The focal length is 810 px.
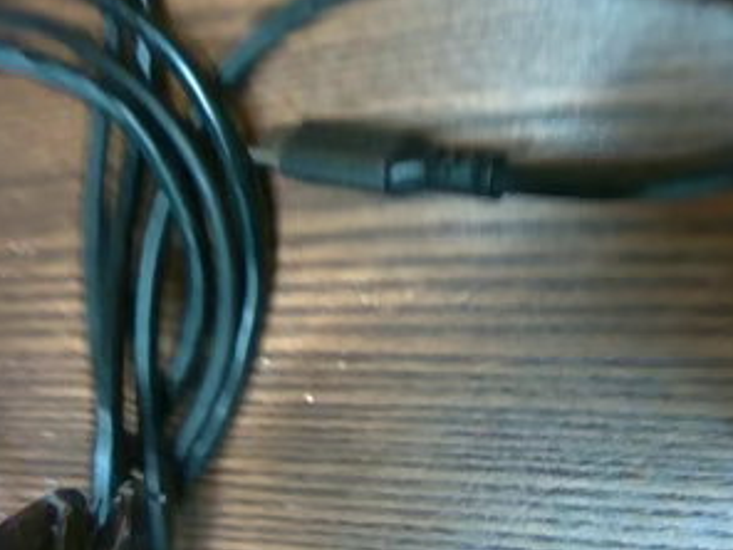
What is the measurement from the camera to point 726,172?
0.354ft

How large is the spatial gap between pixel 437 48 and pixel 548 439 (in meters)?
0.064

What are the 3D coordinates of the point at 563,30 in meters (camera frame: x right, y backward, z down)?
(0.029, -0.113, -0.035)

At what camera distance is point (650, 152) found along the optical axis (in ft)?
0.366

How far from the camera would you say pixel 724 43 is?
105 millimetres

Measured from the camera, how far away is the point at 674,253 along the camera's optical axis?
0.113m

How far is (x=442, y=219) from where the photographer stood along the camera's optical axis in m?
0.127

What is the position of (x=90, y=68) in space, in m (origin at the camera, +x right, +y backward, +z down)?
(-0.047, -0.144, -0.036)

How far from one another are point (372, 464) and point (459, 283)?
3.7 cm

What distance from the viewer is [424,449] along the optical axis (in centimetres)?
13.6

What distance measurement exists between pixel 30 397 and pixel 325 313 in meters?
0.069

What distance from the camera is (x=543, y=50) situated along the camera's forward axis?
0.377ft

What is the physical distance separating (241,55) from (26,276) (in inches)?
2.54

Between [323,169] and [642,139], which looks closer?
[642,139]

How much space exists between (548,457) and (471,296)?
2.9 cm

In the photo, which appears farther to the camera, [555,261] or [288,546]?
[288,546]

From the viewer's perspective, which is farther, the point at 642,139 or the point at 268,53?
the point at 268,53

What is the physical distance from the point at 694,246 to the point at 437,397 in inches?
1.89

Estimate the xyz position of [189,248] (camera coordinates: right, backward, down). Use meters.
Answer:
(-0.030, -0.142, -0.005)

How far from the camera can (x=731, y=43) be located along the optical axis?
10.4 cm

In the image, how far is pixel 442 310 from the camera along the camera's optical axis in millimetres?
130
